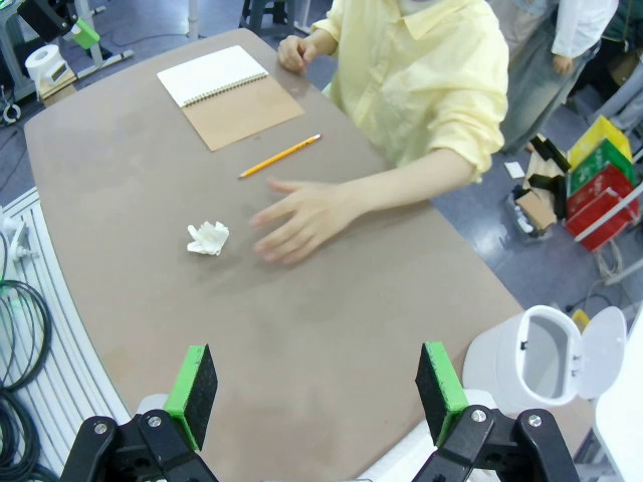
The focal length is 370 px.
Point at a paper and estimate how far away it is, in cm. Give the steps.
Pixel: (211, 238)
Endpoints: (192, 237), (226, 239)
Size in the image = √((226 − 192)² + (239 − 237)²) = 34 px
Real size ≈ 5.1 cm
Distance from the camera = focal length × real size ÷ size in the image = 370 × 5.1 ÷ 34 = 55.5 cm
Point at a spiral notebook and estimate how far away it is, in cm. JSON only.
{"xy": [226, 94], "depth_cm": 67.8}
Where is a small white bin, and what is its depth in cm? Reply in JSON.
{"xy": [534, 362], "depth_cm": 49.3}
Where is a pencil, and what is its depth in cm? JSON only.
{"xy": [259, 166], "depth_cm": 60.5}
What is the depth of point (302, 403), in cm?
45.4
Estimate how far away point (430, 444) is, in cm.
45.2
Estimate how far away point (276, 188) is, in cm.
53.8
